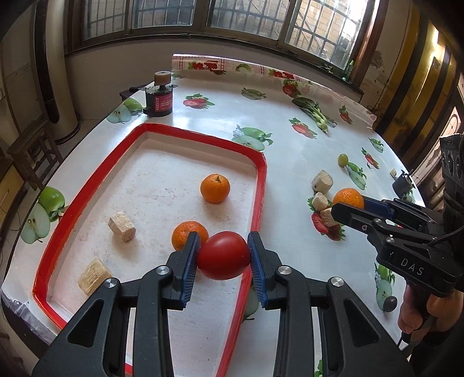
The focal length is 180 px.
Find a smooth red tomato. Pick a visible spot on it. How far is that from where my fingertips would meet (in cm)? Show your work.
Where the fingertips would meet: at (222, 236), depth ~ 13.1 cm
Smooth red tomato: at (223, 257), depth ~ 9.7 cm
Ahead = object depth - fingertip depth = 9.7 - 13.1 = -3.4 cm
Right of the fingertips ~ 0.0 cm
Down from the fingertips ~ 0.3 cm
Distance = sqrt(ahead**2 + right**2 + down**2) = sqrt((-3.4)**2 + 0.0**2 + 0.3**2) = 3.4 cm
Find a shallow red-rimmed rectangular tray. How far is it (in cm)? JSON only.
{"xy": [155, 136], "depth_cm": 27.3}
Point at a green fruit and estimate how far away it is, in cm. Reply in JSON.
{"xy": [342, 159], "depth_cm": 32.1}
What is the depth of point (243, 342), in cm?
12.7
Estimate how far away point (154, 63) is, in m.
1.085
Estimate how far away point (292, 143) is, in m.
0.346
